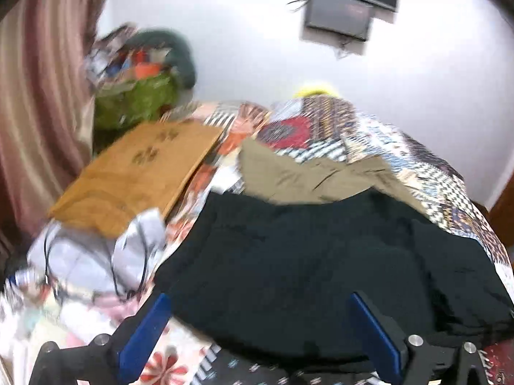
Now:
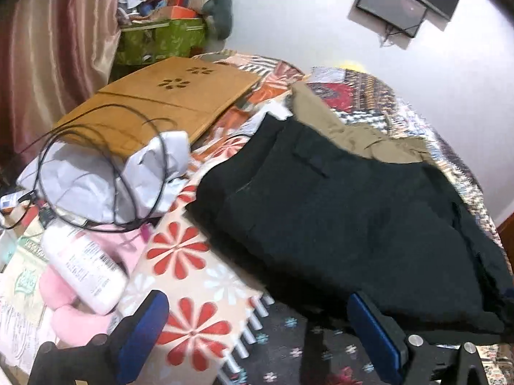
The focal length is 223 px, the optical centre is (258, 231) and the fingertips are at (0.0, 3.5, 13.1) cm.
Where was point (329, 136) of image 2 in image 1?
[273, 191]
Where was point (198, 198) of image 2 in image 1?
[157, 287]
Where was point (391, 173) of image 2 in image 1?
[332, 213]
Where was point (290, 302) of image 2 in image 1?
[233, 349]
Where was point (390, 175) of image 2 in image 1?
[331, 216]
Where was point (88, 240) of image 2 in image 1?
[97, 310]
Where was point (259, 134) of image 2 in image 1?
[202, 214]
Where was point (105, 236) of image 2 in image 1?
[110, 306]
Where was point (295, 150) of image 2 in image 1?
[233, 222]
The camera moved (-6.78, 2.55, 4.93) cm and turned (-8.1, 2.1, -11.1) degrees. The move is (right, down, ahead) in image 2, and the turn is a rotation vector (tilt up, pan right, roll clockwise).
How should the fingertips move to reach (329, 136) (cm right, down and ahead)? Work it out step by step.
Same point in image 1: (273, 191)
Lens distortion: too large to triangulate
Estimated depth ≈ 28.4 cm
Right of the camera ≈ 10.0 cm
Down from the camera ≈ -13.6 cm
From the fingertips = (right, down, depth) − fingertips = (10.0, -13.6, 28.4) − (0.0, 3.5, 13.1) = (10.0, -17.1, 15.3) cm
Would the fingertips close on that exact spot? no
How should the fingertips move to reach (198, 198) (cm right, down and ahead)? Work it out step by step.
Same point in image 1: (157, 287)
Lens distortion: too large to triangulate
Estimated depth ≈ 14.0 cm
Right of the camera ≈ -3.9 cm
Down from the camera ≈ -2.2 cm
From the fingertips = (right, down, depth) − fingertips = (-3.9, -2.2, 14.0) − (0.0, 3.5, 13.1) = (-3.9, -5.7, 0.9) cm
Would the fingertips close on that exact spot? no
